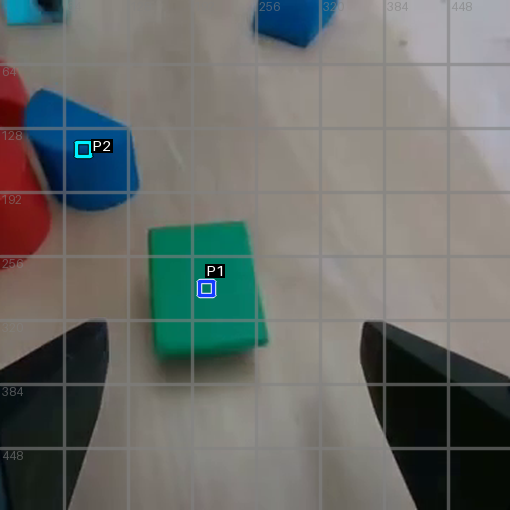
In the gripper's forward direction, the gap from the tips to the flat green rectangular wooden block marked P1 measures 0.019 meters.
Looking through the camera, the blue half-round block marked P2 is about 0.142 meters away.
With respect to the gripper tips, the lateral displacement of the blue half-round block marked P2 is 0.043 meters to the left.
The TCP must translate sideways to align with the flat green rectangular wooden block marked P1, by 0.006 meters to the left.
